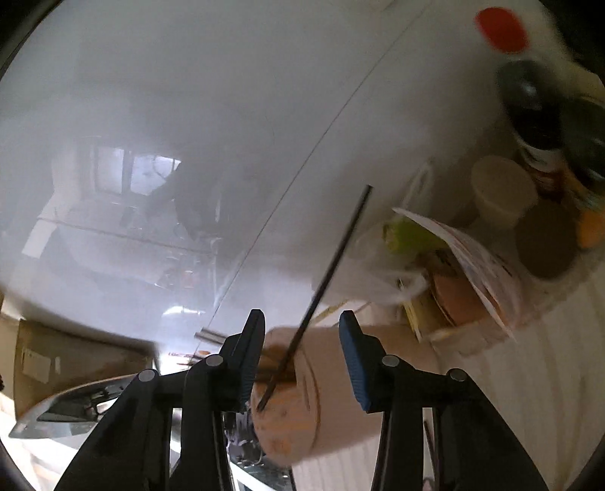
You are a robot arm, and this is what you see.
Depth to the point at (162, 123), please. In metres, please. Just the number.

0.142

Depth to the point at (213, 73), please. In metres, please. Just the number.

0.122

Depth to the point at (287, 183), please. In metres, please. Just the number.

0.202

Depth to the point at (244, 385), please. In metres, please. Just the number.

0.069

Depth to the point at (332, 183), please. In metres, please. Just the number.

0.202

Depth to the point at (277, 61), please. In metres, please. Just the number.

0.122

